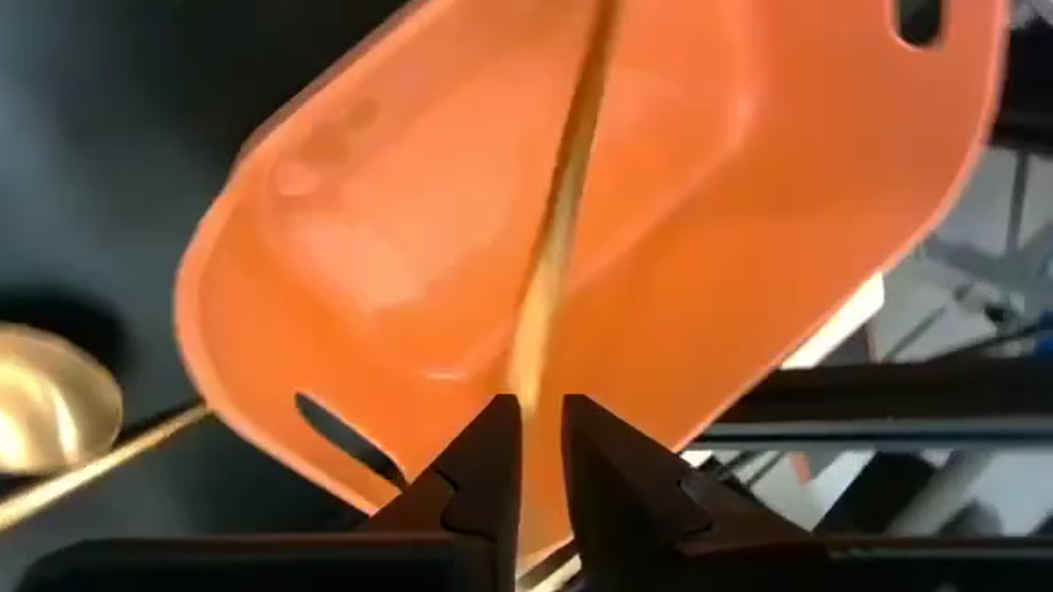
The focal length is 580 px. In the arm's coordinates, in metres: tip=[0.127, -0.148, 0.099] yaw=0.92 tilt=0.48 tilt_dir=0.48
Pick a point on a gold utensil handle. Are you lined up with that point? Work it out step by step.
Gold utensil handle: pixel (6, 512)
Where the gripper would land: (386, 232)
Gap right in the image ≈ -0.129 m
Gap up in the image ≈ -0.067 m
Image right, in the arm's axes = (cos(yaw), sin(yaw)) = (cos(0.92), sin(0.92)) = (0.606, 0.796)
Image up, in the arm's axes = (-sin(yaw), cos(yaw)) = (-0.796, 0.606)
Move = gap right · image right + gap up · image up = -0.129 · (0.606, 0.796) + (-0.067) · (-0.796, 0.606) = (-0.025, -0.143) m
Goal = tip + move = (0.127, -0.148) + (-0.025, -0.143) = (0.102, -0.291) m
Length of the move = √((-0.025)² + (-0.143)²) = 0.145 m
Lined up (within 0.02 m)? 0.145 ≥ 0.02, so no
